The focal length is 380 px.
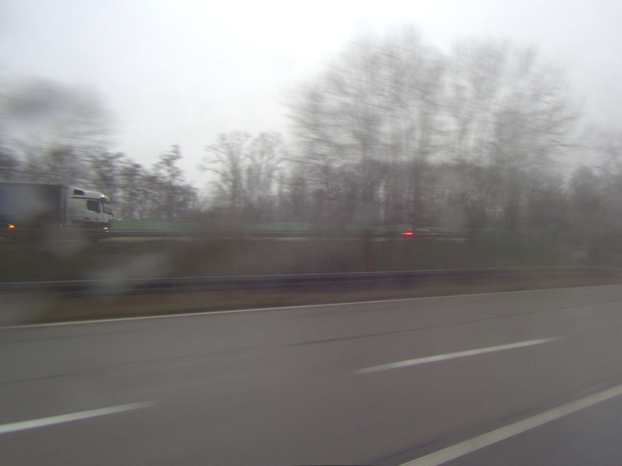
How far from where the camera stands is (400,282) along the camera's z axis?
35.0 feet

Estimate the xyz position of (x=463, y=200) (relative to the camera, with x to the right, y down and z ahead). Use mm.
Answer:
(10344, -2103, 25208)

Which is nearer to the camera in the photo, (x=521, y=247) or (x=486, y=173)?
(x=521, y=247)

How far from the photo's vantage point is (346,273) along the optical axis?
32.5 feet

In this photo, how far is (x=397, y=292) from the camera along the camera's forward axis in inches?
374

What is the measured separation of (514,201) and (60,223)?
83.4ft

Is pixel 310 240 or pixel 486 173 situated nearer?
pixel 486 173

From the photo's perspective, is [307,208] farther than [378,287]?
Yes

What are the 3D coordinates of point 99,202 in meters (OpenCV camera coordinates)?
(-10.58, -1.50, 20.02)

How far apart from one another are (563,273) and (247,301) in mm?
12328

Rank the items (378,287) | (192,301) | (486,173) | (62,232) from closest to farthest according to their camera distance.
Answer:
(192,301), (378,287), (62,232), (486,173)

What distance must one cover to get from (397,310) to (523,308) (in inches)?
107

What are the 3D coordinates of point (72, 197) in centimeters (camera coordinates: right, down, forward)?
(-1151, -166, 1937)

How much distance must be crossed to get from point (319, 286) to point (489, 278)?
20.4 ft

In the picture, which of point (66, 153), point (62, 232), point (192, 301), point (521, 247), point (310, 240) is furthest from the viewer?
point (310, 240)

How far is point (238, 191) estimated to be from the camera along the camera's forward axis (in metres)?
21.7

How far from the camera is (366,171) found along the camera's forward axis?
22.3m

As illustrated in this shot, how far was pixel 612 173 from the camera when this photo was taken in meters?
32.7

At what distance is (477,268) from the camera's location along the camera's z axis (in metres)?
11.6

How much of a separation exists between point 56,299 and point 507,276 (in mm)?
12965

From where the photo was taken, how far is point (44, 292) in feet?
24.0

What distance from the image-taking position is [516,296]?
937cm

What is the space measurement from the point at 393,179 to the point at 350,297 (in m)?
15.1
